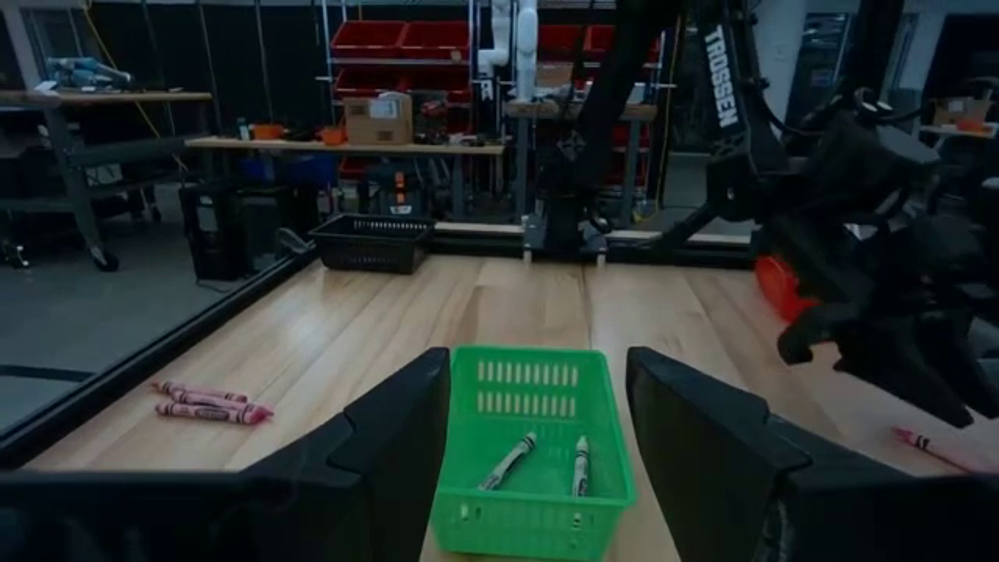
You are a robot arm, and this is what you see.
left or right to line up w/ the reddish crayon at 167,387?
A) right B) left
B)
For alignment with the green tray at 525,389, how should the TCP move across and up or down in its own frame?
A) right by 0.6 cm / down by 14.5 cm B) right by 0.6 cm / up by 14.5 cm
A)
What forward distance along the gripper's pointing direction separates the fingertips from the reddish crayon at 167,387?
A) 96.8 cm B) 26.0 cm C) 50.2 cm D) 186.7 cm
B)
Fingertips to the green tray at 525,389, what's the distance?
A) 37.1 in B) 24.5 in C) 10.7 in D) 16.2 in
C)
